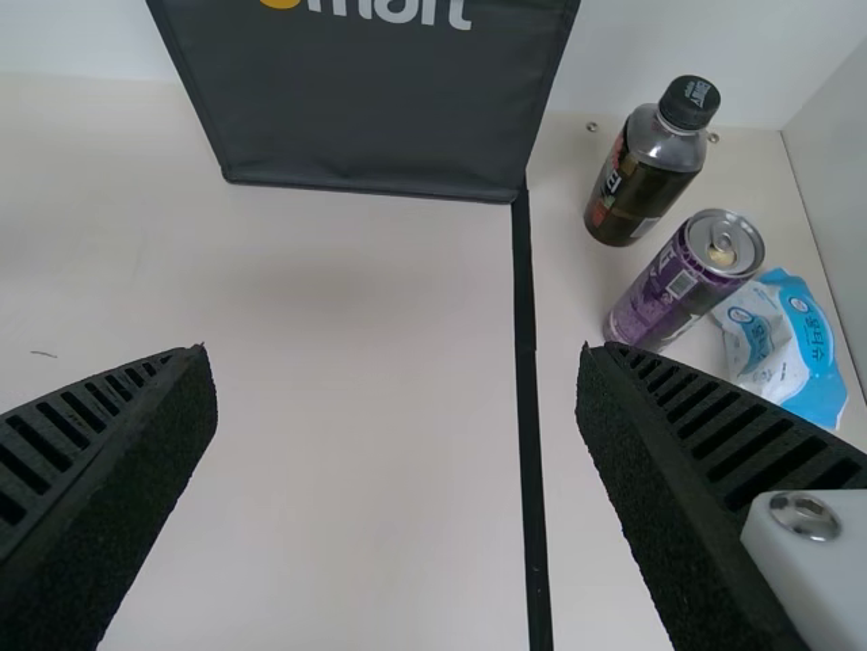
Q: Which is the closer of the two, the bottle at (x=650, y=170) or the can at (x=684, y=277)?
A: The can.
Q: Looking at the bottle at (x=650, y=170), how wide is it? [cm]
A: ~6.9 cm.
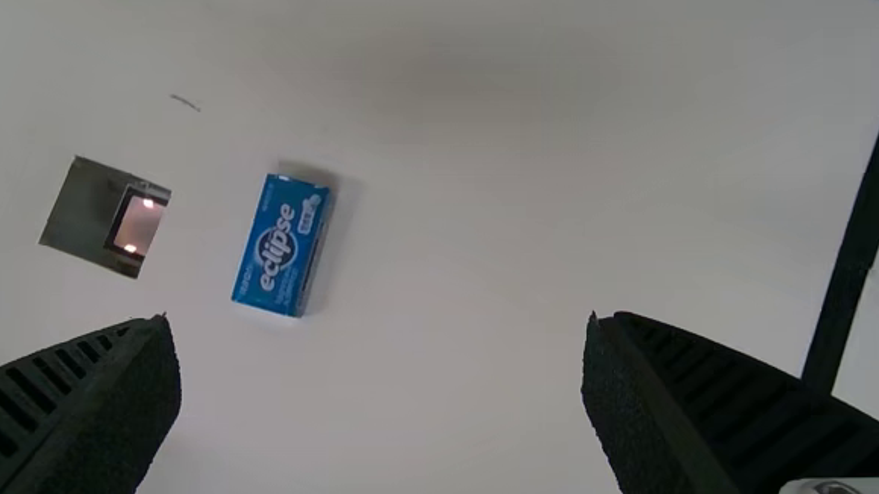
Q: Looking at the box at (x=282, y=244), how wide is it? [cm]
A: ~4.1 cm.
